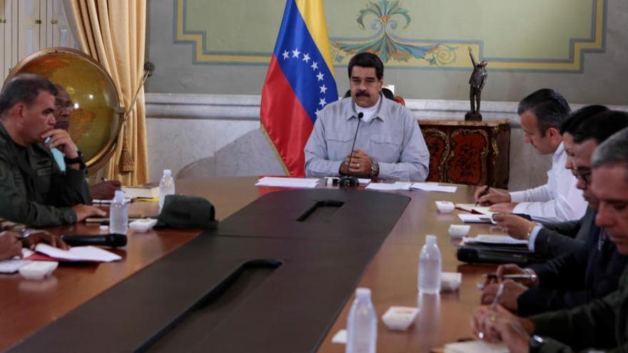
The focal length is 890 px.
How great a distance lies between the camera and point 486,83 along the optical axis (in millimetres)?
6531

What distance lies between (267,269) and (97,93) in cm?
348

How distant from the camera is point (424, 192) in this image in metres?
4.23

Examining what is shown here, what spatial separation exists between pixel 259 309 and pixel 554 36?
16.0 feet

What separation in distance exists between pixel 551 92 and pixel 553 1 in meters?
2.87

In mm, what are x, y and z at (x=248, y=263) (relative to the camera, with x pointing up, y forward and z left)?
(-255, 2609, 191)

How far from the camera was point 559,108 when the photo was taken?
12.2ft

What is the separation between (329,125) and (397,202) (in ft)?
4.10

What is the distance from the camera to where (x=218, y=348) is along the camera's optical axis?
1820 millimetres

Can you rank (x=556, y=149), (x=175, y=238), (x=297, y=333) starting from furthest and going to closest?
(x=556, y=149) → (x=175, y=238) → (x=297, y=333)

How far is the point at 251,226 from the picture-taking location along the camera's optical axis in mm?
3215

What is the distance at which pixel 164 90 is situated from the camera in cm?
691

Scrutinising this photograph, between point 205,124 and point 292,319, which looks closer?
point 292,319

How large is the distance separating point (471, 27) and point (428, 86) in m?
0.53

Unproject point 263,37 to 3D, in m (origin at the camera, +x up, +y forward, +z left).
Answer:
(1.06, 6.75, 0.38)

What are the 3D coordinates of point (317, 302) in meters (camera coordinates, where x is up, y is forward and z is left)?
(-0.31, 2.17, -0.01)

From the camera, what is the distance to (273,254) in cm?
273

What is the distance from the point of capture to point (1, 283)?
2.31 meters

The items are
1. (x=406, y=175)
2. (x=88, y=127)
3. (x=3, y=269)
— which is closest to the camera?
(x=3, y=269)

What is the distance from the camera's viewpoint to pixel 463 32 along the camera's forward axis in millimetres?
6500

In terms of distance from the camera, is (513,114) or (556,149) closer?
(556,149)

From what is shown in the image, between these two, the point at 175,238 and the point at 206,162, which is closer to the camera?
the point at 175,238

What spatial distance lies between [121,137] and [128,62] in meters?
0.54
